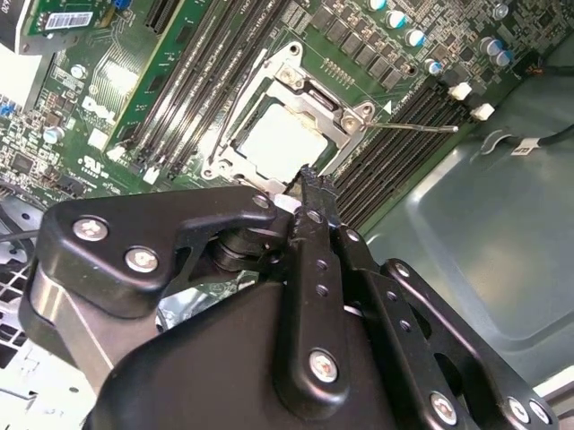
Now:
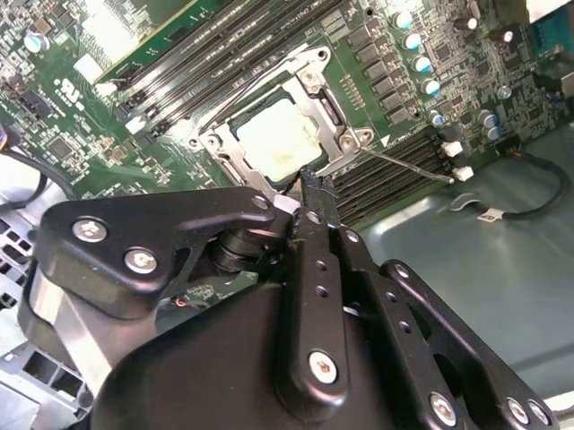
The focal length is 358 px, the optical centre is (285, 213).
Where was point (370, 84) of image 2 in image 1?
[352, 59]
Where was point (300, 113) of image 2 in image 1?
[292, 112]
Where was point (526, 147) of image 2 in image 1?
[547, 59]
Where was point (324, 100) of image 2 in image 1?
[311, 92]
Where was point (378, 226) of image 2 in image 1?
[413, 194]
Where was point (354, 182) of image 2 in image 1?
[372, 159]
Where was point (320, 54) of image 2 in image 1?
[292, 49]
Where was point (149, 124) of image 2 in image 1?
[164, 171]
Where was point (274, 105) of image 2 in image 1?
[266, 113]
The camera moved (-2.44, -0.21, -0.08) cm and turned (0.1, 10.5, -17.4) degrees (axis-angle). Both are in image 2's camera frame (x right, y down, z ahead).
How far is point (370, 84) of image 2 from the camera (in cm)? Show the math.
Match in image 1: (352, 59)
Lens distortion: small
With the camera's turn undone = (352, 59) rotated by (-0.1, -10.5, 17.4) degrees = (328, 81)
Disparity in x = 328 - 370 = -42 px
Pixels from centre = 328 - 285 = 43 px
Depth = (focal length × move right - pixels from centre × move ahead) / disparity = (358 × (-2.44) - 43 × (-0.08)) / (-42) = (-873.52 - (-3.44)) / (-42) = -870.08 / (-42) = 20.7 cm
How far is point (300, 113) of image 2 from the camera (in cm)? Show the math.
Match in image 1: (292, 112)
Lens distortion: small
With the camera's turn undone = (292, 112) rotated by (-0.1, -10.5, 17.4) degrees = (257, 109)
Disparity in x = 257 - 300 = -43 px
Pixels from centre = 257 - 285 = -28 px
Depth = (focal length × move right - pixels from centre × move ahead) / disparity = (358 × (-2.44) - (-28) × (-0.08)) / (-43) = (-873.52 - 2.24) / (-43) = -875.76 / (-43) = 20.4 cm
